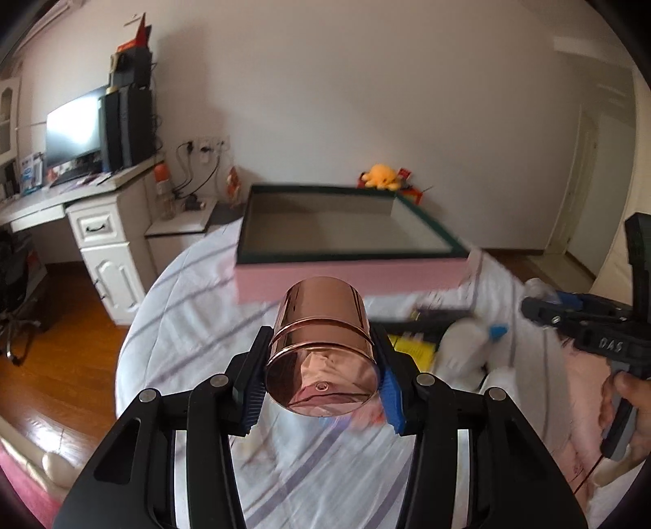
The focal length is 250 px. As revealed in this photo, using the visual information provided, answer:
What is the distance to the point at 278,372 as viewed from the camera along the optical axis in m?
0.085

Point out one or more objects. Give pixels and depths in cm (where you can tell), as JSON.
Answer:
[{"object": "pink box", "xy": [350, 276]}, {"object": "bedspread", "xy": [195, 309], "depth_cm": 22.7}]

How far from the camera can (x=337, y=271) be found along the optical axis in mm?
248

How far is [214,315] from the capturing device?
225 millimetres

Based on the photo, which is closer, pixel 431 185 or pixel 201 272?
pixel 201 272

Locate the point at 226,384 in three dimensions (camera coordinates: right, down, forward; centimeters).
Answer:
(-3.0, 3.8, 7.2)

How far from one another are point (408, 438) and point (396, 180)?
1260mm

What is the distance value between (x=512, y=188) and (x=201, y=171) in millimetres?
2333

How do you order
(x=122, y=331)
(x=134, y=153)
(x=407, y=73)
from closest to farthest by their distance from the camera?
(x=134, y=153) → (x=122, y=331) → (x=407, y=73)

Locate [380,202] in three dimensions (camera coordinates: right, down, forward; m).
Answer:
(0.118, -0.124, 0.459)

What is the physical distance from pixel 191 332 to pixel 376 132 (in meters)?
1.371

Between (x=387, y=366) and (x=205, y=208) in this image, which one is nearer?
(x=387, y=366)

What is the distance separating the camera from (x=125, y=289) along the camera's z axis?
859 mm

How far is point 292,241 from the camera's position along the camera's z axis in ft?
1.146

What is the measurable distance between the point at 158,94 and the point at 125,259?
33.51 inches

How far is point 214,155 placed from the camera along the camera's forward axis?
1.111 meters

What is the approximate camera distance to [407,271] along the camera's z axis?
10.46 inches

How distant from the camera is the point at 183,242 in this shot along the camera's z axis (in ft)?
3.174
